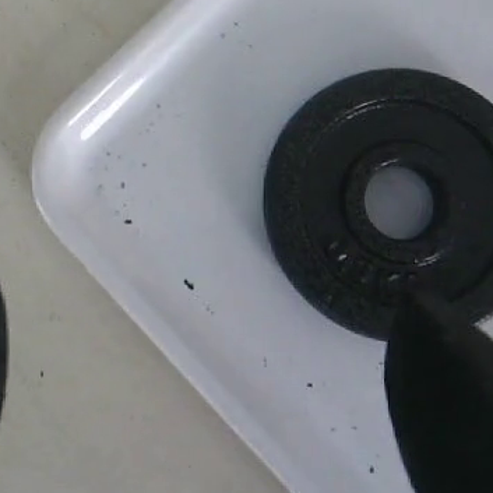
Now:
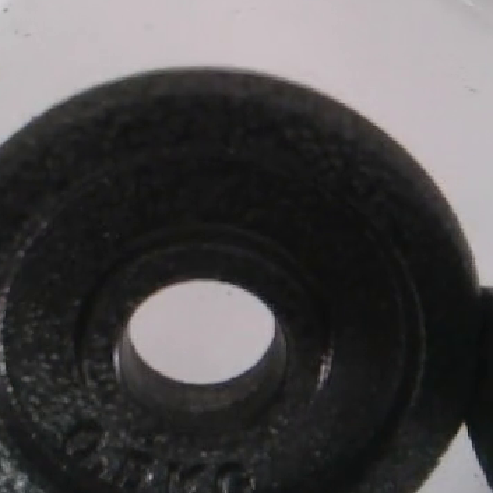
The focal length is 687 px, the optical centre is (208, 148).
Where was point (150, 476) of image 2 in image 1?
on the gripper
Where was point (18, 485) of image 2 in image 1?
on the gripper
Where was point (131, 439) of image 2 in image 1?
on the gripper
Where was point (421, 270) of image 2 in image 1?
moved
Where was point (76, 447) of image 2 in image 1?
on the gripper
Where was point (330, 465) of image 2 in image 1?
on the gripper
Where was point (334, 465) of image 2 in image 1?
on the gripper
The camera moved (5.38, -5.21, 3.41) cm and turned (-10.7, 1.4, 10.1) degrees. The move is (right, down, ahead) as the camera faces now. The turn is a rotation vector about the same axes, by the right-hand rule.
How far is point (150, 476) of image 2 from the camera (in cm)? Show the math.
Match in image 1: it moves with the camera, so can't triangulate
Estimated depth: about 6.4 cm
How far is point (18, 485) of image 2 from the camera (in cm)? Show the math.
Match in image 1: it moves with the camera, so can't triangulate
Estimated depth: about 6.2 cm
